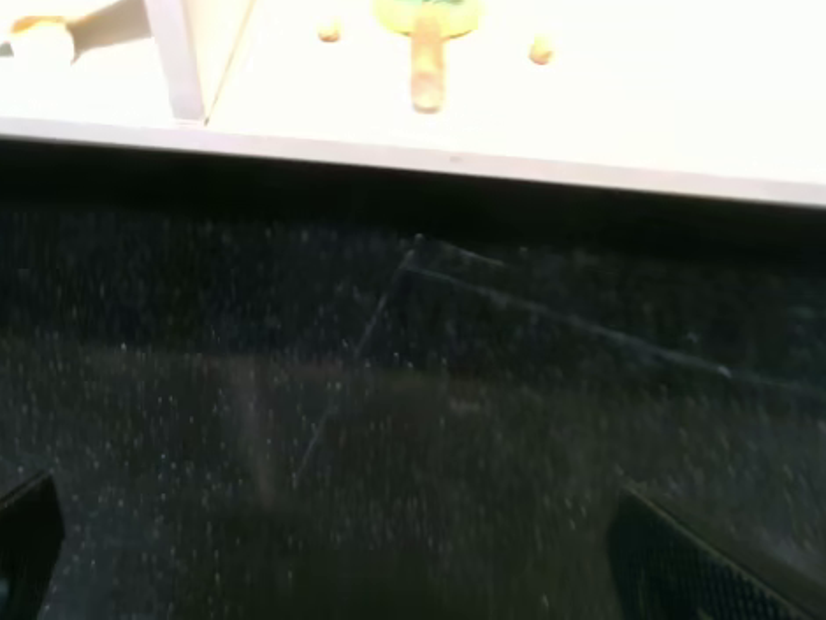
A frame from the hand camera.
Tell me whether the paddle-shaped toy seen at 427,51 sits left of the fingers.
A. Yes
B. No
B
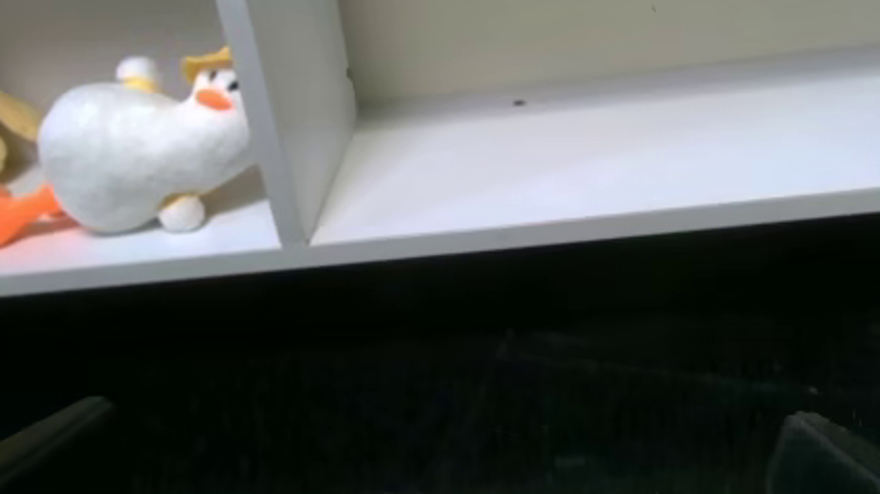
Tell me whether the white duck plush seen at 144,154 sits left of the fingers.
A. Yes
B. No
A
